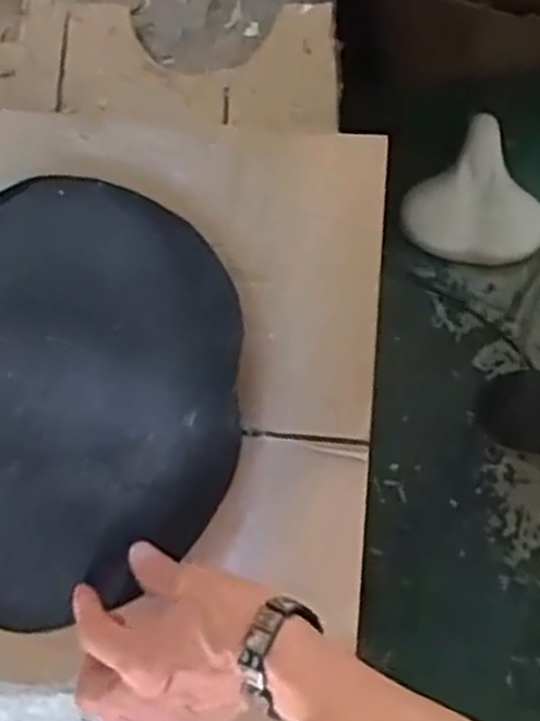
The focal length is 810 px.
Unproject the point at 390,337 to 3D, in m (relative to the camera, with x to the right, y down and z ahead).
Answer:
(0.203, -0.043, 1.374)

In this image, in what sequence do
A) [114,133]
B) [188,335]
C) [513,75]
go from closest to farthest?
[188,335], [114,133], [513,75]

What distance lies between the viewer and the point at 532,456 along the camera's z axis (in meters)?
1.340

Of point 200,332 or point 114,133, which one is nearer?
point 200,332

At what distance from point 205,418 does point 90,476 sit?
8.6 cm

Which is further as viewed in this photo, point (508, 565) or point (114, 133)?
point (508, 565)

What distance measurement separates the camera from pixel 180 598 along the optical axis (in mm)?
522

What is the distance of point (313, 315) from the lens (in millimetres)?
634

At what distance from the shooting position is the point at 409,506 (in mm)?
1349

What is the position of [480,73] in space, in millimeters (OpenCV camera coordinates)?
(357, -485, 1291)

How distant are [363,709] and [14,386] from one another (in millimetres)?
319

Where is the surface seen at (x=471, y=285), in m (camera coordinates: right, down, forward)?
(0.347, -0.131, 1.372)

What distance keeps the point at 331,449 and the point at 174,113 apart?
0.300 metres

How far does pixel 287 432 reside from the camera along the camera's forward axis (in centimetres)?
63.0

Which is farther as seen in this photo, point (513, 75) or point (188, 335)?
point (513, 75)

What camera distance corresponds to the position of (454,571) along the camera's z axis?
1.342 m

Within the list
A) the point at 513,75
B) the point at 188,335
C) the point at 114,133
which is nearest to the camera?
the point at 188,335

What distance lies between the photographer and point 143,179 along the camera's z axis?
25.83 inches

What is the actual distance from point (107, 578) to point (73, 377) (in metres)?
0.134

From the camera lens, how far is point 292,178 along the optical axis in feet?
2.092

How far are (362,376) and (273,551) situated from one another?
0.450 feet

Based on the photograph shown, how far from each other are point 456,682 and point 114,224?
988 millimetres

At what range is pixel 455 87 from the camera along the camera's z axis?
52.00 inches
